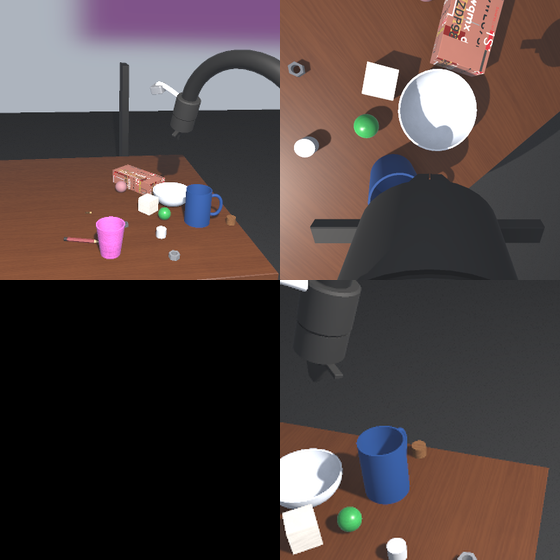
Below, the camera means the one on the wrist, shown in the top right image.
Q1. For alignment with the cube at pixel (380, 81), what lateral step should the arm take?
A1. Left by 0.076 m

Q2. Where do I need to move, side to side and up and down, to be pointing at the box at pixel (466, 35)?
A2. Right by 0.057 m, up by 0.089 m

Q3. How far does the ball at pixel (365, 126) sit from the gripper fingertips?
A3. 0.223 m

Q4. Is the bowl at pixel (437, 109) at a distance of less than 0.5 m from the tips of the gripper fingers?
A4. Yes

Q5. Aligning with the nut at pixel (291, 71). Lateral correction? Vertical correction?
A5. Left by 0.209 m, up by 0.040 m

Q6. What is the depth gap between the gripper fingertips and the box at pixel (466, 35), along the approach direction only?
A6. 0.256 m

Q7. Is the cap at pixel (306, 146) inside 0.5 m of the manipulator's finger tips?
A7. Yes

Q8. vertical gripper-frame offset to the cube at pixel (380, 81)?
A8. Up by 0.027 m

